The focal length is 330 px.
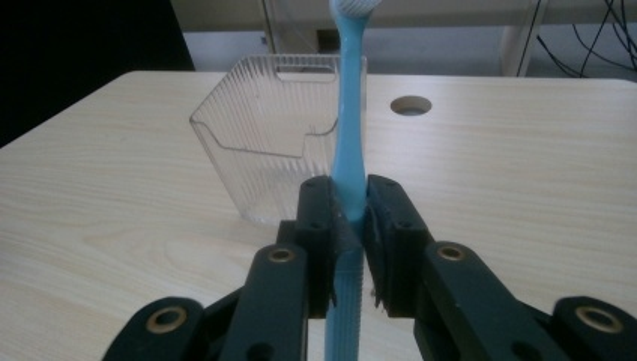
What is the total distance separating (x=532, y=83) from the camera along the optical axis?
15.87 inches

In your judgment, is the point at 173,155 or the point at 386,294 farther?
the point at 173,155

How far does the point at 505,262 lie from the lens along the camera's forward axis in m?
0.235

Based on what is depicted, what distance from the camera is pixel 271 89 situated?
0.977ft

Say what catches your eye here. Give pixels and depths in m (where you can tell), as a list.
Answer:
- clear holder (281, 148)
- upright blue toothbrush (347, 142): 0.099 m

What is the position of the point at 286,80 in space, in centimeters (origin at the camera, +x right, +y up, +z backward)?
(-2.8, 8.8, -28.9)

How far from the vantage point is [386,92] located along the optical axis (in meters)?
0.432

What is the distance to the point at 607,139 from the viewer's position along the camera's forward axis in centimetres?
31.4

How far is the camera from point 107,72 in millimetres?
1303

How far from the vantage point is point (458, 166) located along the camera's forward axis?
31.3 centimetres

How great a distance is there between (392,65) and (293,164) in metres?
1.896

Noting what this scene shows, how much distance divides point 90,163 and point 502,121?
0.487 meters

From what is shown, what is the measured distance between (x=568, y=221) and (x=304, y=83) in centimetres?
24.1

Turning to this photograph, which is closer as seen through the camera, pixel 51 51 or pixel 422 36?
pixel 51 51

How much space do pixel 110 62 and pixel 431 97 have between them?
1371 mm

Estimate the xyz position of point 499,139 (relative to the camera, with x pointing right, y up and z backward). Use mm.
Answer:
(187, 42, -335)

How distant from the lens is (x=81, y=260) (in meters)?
0.288

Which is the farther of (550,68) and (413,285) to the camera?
(550,68)
